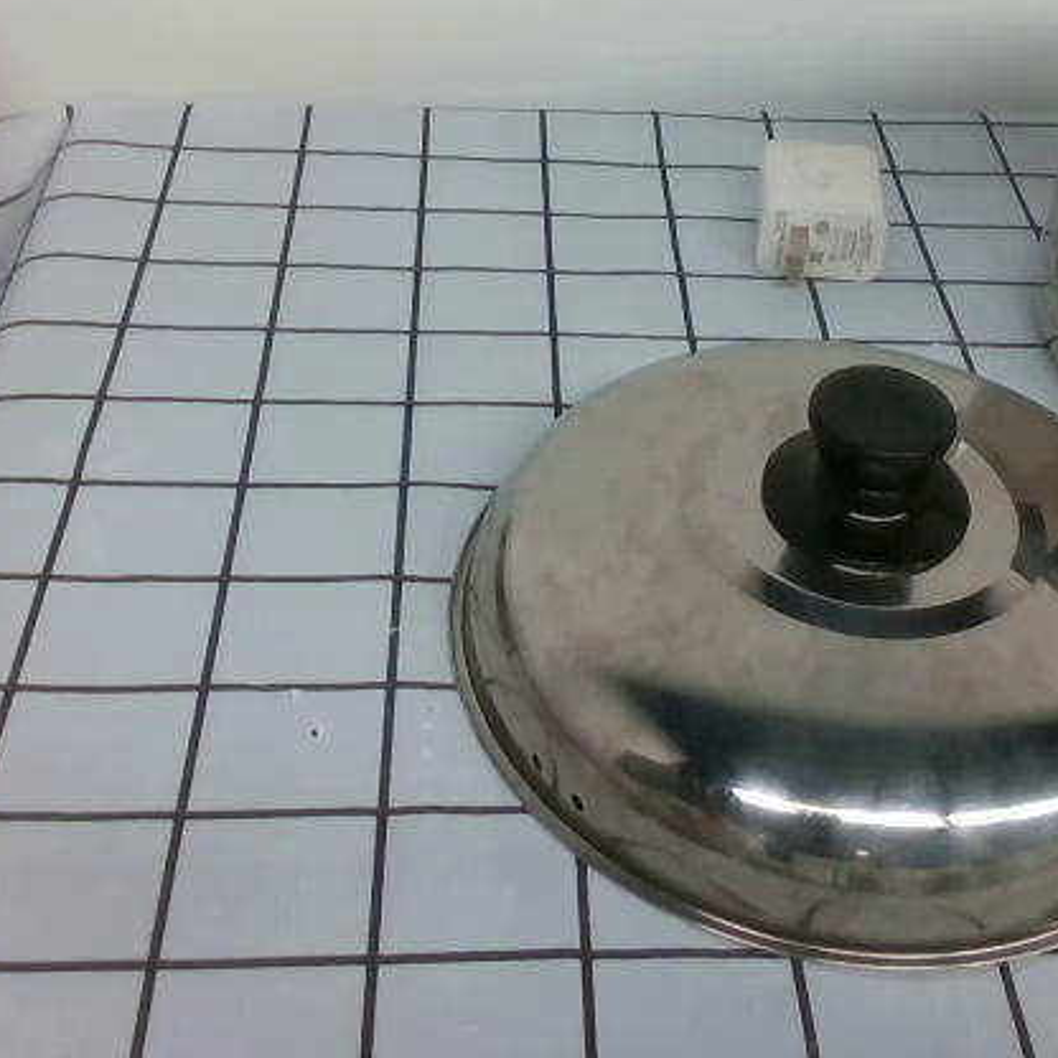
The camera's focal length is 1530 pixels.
Were the photo printed and hung upside down on a wall, which of the lid located at column 815, row 619 or the black knob located at column 883, row 423 would be seen nearer the ceiling?
=> The lid.
To drop the black knob located at column 883, row 423 out of the shot soonest, which way should the camera pan, left or right?
=> Left.
